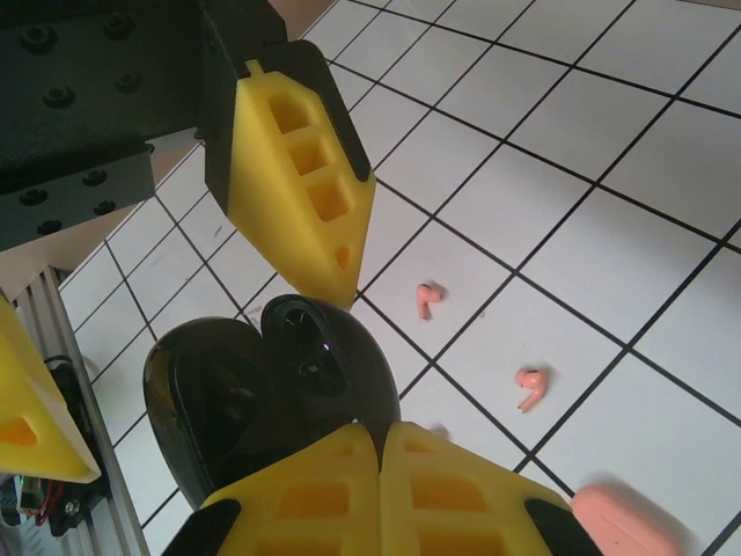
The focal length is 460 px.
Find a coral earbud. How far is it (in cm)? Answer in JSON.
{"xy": [534, 379], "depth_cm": 32.0}
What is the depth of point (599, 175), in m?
0.379
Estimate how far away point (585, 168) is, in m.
0.387
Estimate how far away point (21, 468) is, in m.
0.083
